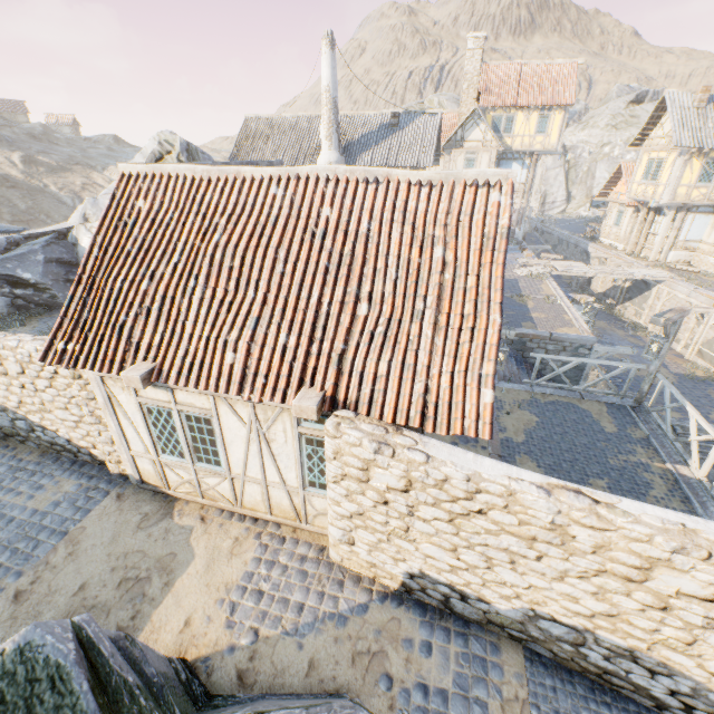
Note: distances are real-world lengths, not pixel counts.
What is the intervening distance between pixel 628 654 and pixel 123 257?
32.2ft

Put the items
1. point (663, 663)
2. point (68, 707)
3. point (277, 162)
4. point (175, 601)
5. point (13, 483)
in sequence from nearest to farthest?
point (68, 707) < point (663, 663) < point (175, 601) < point (13, 483) < point (277, 162)

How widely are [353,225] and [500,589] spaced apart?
5.92 m

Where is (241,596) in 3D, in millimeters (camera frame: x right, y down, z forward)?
(-1865, 3865, 5766)

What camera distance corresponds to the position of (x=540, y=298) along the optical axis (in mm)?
18578

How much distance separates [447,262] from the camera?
18.5 ft

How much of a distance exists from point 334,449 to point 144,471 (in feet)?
15.8

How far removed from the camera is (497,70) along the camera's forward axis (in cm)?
2812

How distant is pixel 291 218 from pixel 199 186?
2198 mm

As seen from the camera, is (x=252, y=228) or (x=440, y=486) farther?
(x=252, y=228)

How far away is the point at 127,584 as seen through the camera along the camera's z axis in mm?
5910

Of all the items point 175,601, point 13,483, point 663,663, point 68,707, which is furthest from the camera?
point 13,483

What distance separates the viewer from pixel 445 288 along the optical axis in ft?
18.0

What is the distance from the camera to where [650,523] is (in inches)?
144

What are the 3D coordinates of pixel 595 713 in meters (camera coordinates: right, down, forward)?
(3.06, 4.57, 4.58)

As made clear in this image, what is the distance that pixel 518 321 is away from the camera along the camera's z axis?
1583cm

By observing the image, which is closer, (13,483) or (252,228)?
(252,228)

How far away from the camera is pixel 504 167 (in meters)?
30.1

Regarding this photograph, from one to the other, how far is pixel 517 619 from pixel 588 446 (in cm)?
540

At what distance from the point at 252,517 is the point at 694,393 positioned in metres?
20.5

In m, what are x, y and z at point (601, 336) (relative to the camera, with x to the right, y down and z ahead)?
(15.25, -1.29, 22.23)

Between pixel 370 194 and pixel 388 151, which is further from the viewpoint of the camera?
pixel 388 151

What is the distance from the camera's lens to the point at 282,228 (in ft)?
20.7
